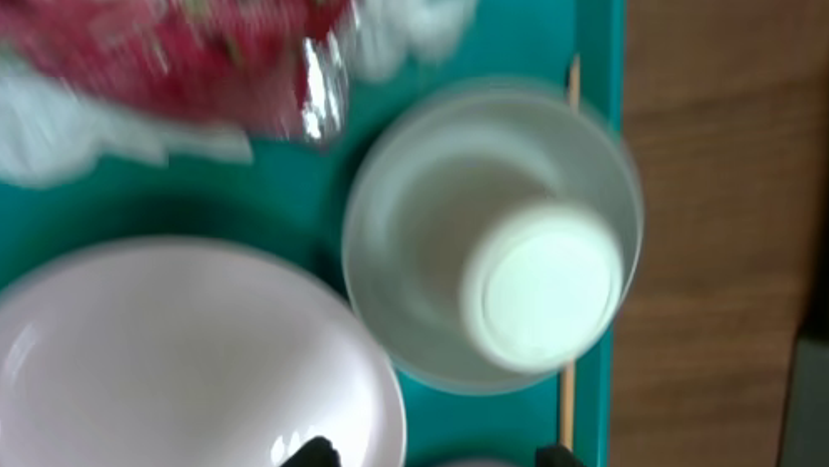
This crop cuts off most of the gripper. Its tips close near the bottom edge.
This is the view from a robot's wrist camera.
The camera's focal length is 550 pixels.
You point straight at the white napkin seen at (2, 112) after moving 0.153m left and 0.039m up.
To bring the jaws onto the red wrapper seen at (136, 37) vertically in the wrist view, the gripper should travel 0.064m up.
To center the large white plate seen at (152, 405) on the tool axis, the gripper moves 0.125m left and 0.085m down.
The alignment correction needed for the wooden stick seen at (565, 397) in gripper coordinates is 0.068m right and 0.113m down.
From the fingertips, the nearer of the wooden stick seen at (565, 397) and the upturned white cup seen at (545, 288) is the upturned white cup.
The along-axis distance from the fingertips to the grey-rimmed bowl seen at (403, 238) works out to 0.115m.
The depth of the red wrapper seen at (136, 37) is 0.178m.
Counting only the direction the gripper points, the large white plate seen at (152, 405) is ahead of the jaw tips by 0.117m.
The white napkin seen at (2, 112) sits 0.190m from the camera.
